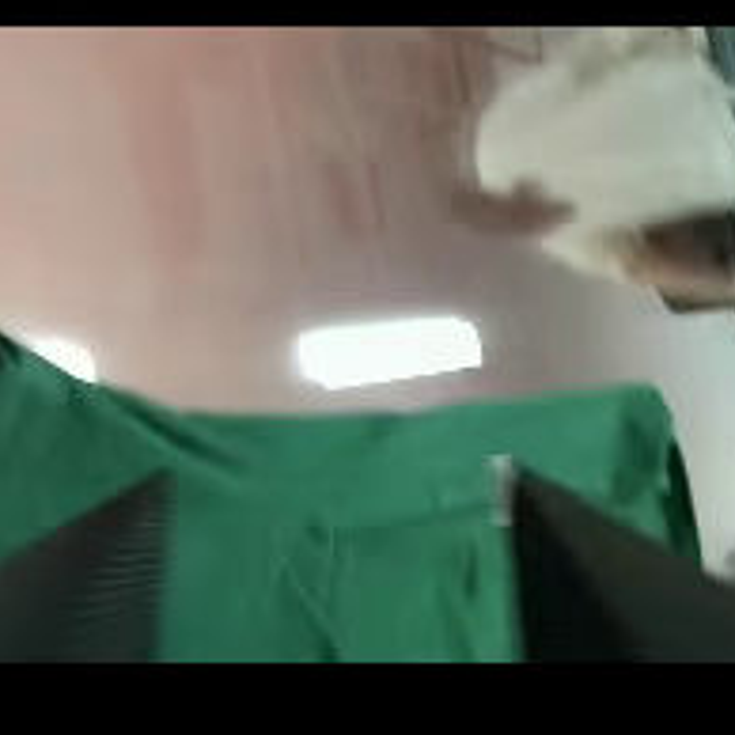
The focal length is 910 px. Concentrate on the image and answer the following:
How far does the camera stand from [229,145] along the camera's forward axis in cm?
42.4

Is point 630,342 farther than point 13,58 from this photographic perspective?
Yes

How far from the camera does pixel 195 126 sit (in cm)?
41.0

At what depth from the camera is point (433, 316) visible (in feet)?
1.72

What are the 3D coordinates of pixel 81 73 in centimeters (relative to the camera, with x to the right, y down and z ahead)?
(-11.7, -12.1, 36.8)

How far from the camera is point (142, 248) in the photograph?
14.78 inches

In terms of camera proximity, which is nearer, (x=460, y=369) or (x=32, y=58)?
(x=32, y=58)

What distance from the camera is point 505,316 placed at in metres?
0.59

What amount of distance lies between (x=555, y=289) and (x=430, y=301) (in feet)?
0.49

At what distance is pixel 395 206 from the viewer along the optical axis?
51.6cm

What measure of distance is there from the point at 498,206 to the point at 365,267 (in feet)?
0.50

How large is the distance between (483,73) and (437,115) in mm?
76

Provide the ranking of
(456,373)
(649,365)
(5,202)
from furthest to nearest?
1. (649,365)
2. (456,373)
3. (5,202)

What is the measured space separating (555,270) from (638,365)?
0.13 m

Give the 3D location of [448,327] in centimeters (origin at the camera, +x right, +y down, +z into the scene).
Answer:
(4.7, -2.3, 53.4)

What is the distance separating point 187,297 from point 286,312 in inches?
2.34

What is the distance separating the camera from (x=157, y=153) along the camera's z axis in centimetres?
39.0

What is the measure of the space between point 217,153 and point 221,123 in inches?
0.64

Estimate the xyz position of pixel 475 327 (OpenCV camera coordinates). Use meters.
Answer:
(0.066, -0.024, 0.557)

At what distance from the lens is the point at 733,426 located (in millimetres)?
853

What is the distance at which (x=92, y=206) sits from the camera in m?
0.36

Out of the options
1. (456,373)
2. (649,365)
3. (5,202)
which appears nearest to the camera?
(5,202)

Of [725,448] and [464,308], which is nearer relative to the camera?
[464,308]
